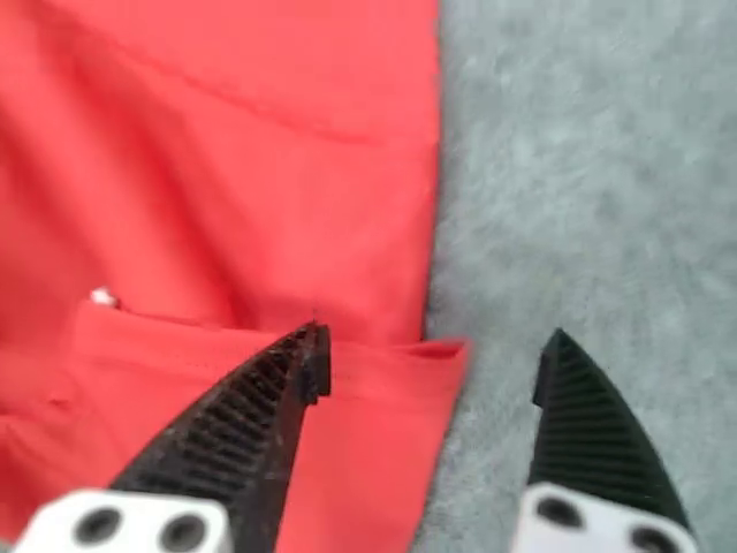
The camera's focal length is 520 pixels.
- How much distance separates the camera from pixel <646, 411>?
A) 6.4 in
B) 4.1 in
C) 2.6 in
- A
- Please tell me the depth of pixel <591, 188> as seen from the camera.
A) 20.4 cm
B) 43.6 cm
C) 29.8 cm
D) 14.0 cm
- D
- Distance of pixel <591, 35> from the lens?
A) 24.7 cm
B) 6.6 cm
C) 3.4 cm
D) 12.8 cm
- D
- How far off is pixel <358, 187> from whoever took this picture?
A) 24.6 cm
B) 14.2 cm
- B
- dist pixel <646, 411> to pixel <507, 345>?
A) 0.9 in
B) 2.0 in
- B
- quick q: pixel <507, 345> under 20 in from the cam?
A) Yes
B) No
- A
